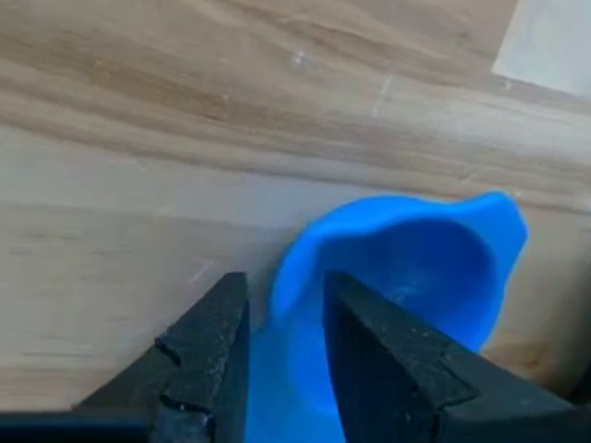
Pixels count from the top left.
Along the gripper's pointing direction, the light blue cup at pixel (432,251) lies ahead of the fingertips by 1.6 cm.
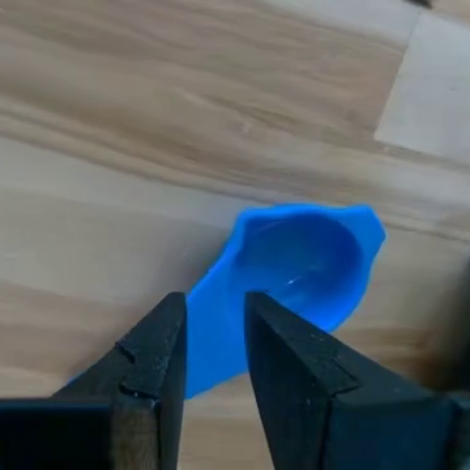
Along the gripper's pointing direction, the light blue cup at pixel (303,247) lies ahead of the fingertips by 4.2 cm.
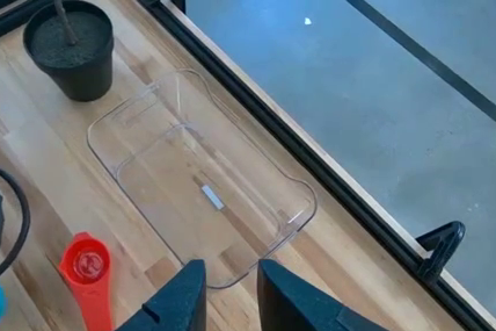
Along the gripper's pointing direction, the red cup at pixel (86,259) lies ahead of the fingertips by 33.8 cm.
